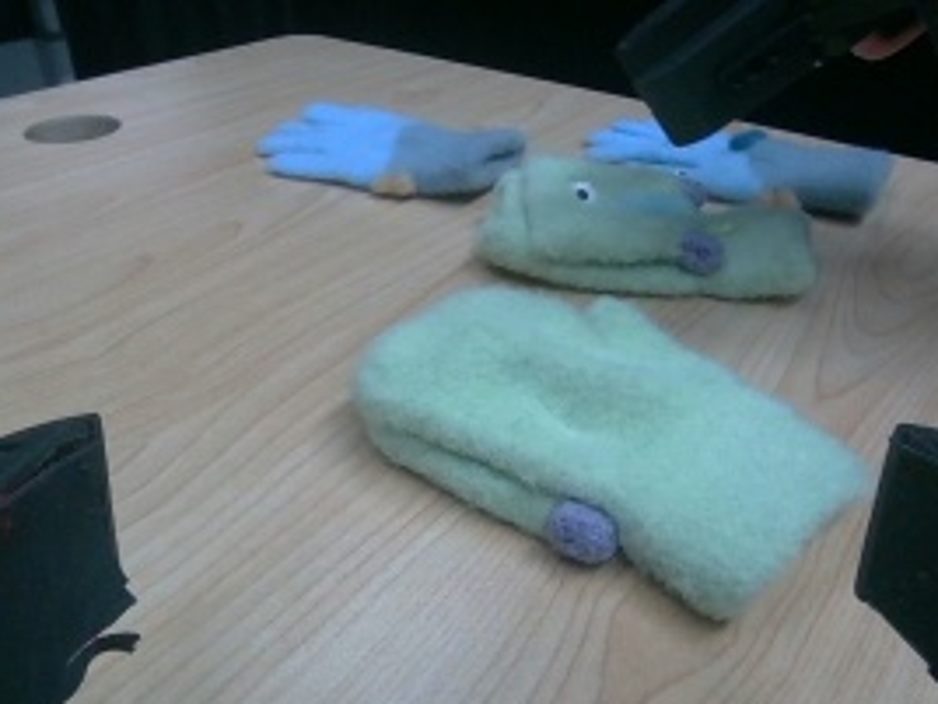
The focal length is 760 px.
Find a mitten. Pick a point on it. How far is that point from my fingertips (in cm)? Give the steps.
Where the fingertips would meet: at (481, 471), depth ≈ 11.4 cm
Mitten: at (743, 166), depth ≈ 33.7 cm
Forward = object depth − fingertip depth = 33.7 − 11.4 = 22.3 cm
Right of the fingertips ≈ 13.6 cm
Down from the fingertips ≈ -12.1 cm
Distance = √(forward² + right² + down²) = √(22.3² + 13.6² + (-12.1)²) = 28.8 cm
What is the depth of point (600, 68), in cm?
53.1
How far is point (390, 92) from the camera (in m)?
0.465
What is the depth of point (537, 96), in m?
0.461
